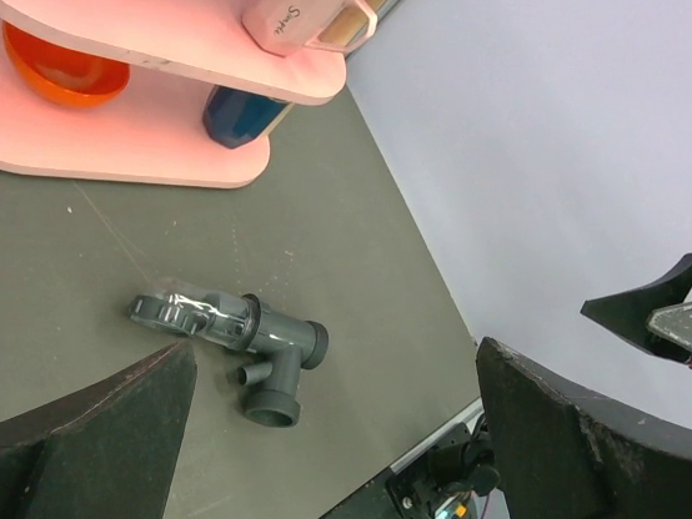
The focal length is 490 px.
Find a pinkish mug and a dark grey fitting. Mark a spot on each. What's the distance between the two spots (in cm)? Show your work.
Pinkish mug: pixel (287, 20), depth: about 44.6 cm
Dark grey fitting: pixel (176, 307), depth: about 46.3 cm
Offset in the image plane: about 28.5 cm
Depth offset = 46.3 - 44.6 = 1.7 cm
Distance = sqrt(offset in the image plane^2 + depth offset^2) = sqrt(28.5^2 + 1.7^2) = 28.6 cm
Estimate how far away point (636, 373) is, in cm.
74.3
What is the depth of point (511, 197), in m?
0.822
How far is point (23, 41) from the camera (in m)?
0.447
